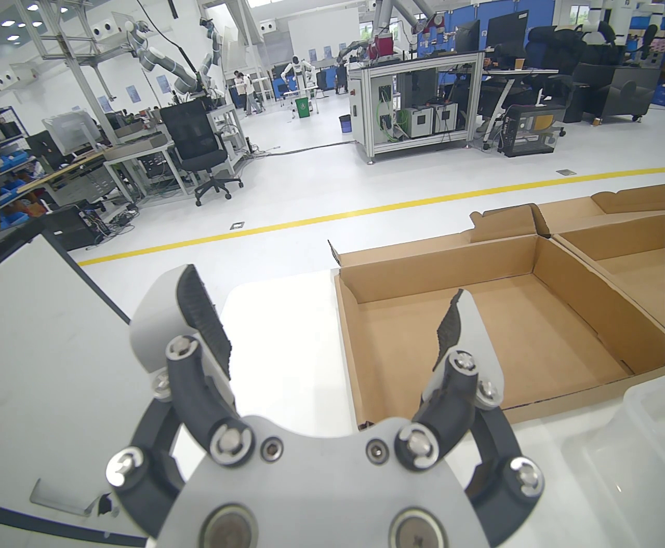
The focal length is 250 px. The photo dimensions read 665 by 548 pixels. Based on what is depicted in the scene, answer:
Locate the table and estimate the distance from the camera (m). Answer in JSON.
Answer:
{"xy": [281, 322], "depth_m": 0.412}

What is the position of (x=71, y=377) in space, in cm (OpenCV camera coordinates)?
(-43.1, 17.0, 39.2)

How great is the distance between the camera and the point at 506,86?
7.689 ft

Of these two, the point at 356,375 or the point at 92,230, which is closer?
the point at 356,375

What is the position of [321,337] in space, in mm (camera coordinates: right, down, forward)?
(-3, 90, 378)

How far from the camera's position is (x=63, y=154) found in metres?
2.756

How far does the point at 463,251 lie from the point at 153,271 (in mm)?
2275

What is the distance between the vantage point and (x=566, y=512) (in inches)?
7.10

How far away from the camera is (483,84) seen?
2624 mm

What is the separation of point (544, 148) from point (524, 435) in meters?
3.336

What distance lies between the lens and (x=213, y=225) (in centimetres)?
239.6

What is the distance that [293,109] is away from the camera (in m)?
5.730

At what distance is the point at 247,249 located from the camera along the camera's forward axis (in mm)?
1960

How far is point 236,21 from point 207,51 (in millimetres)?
1614

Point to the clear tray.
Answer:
(624, 440)

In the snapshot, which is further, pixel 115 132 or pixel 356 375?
pixel 115 132

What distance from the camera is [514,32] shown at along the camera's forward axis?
6.844 feet

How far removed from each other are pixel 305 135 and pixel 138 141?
2.532 m

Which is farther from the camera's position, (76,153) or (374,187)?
(76,153)
